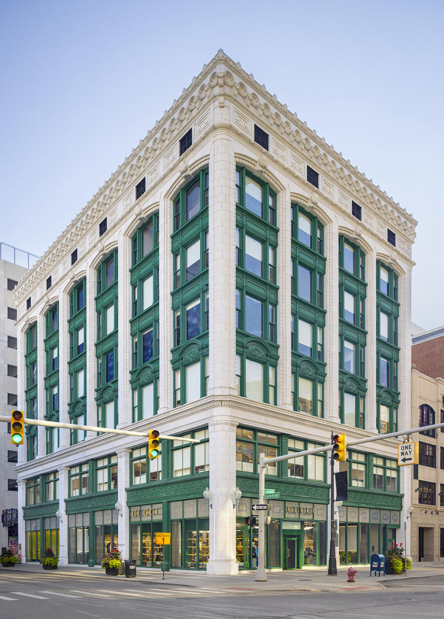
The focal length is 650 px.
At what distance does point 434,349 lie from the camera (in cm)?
7912

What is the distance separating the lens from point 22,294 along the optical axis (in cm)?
7662

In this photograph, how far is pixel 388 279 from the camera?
60.3 meters

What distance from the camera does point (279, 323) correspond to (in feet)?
150

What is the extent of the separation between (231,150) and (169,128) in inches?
277

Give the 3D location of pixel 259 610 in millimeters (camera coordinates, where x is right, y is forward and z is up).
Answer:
(1135, 19781, -9163)

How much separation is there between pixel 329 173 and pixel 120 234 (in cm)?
1776

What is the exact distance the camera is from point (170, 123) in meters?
47.1

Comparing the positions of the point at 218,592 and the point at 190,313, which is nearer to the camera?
the point at 218,592

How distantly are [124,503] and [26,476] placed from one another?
25.8 meters

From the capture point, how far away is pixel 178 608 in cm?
2106

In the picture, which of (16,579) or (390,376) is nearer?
(16,579)

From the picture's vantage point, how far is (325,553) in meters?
45.6

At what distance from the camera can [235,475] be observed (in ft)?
127

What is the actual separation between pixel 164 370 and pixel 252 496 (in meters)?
10.6

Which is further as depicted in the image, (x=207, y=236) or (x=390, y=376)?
(x=390, y=376)

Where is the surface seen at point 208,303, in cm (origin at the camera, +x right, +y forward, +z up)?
(-88, 4181, 36)

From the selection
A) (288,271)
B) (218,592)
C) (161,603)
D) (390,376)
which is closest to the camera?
(161,603)

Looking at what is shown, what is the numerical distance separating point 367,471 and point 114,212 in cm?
2978

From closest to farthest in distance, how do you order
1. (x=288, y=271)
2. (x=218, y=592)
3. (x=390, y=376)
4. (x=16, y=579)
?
1. (x=218, y=592)
2. (x=16, y=579)
3. (x=288, y=271)
4. (x=390, y=376)

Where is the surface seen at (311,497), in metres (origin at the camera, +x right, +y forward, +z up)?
(6.19, 45.09, -13.08)

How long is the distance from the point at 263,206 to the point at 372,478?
23.5 metres

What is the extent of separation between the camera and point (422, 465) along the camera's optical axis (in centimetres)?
6250
